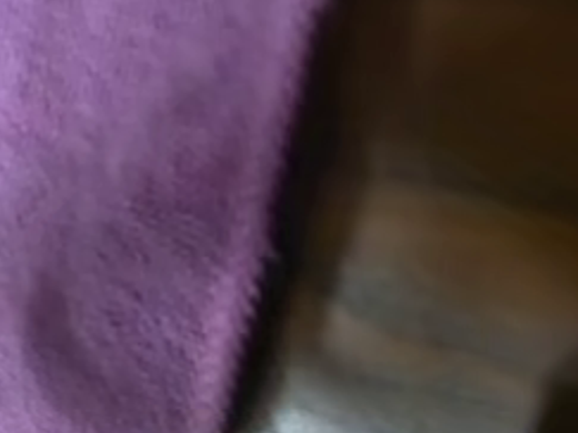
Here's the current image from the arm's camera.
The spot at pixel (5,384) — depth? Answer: 13.2 cm
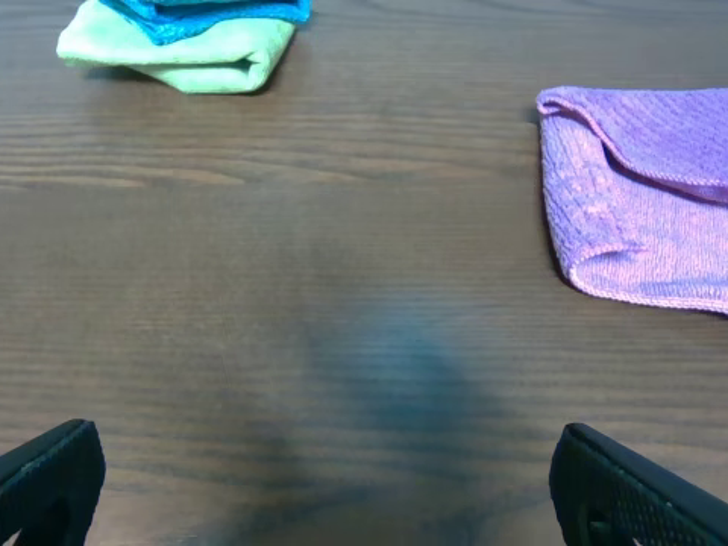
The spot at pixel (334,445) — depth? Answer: 21.0 cm
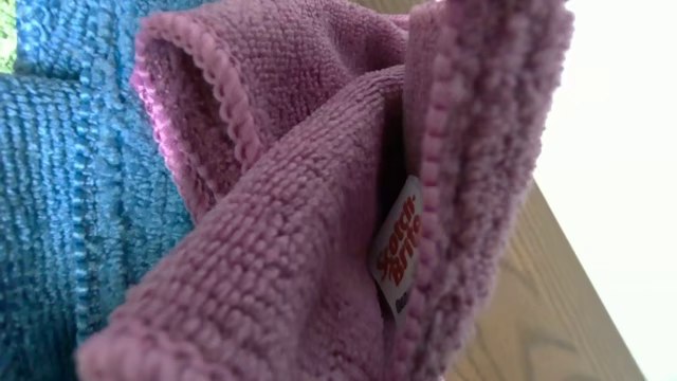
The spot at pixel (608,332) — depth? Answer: 38.2 cm
